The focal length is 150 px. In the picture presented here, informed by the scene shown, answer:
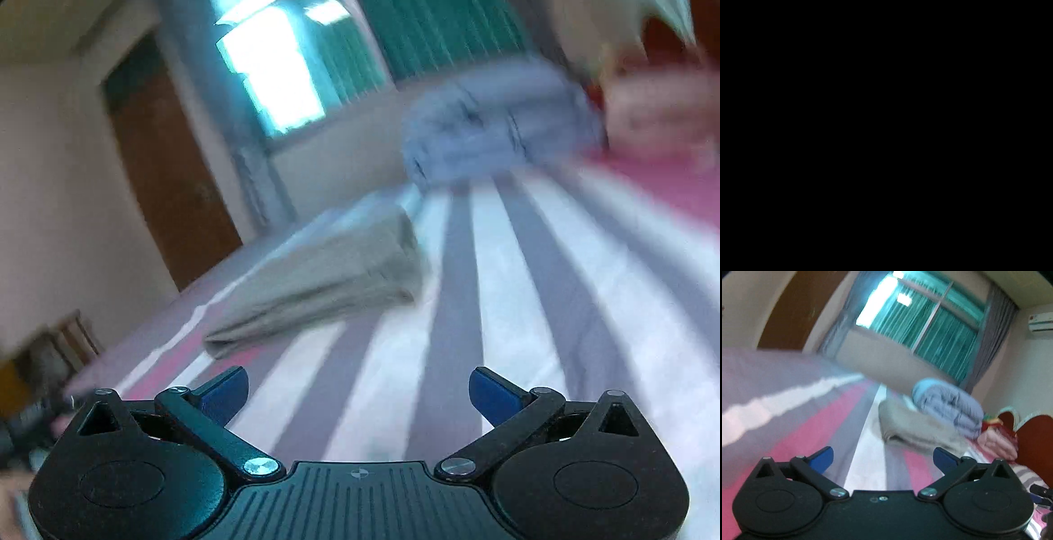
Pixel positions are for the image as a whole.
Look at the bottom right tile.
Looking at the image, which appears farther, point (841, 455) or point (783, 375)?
point (783, 375)

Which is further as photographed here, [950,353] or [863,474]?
[950,353]

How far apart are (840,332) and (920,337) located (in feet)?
3.08

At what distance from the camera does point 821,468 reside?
11.4 centimetres

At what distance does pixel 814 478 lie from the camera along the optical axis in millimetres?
69

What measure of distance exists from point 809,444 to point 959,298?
2.41 m

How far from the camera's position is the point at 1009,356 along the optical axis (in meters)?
1.53

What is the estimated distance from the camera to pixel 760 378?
244 millimetres

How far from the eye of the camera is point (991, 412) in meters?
1.61

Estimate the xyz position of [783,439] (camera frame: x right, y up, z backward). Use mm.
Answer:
(-122, -34, -156)

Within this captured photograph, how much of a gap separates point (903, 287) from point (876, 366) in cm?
115.1

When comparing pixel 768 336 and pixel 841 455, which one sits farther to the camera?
pixel 768 336

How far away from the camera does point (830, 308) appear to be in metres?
1.46

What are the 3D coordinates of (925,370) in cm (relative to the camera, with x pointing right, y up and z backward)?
(48.1, 47.5, -173.6)

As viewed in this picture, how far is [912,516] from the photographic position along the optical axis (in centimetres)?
4.6

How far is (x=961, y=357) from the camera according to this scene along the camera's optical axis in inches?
70.30

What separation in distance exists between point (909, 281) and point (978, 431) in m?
1.91
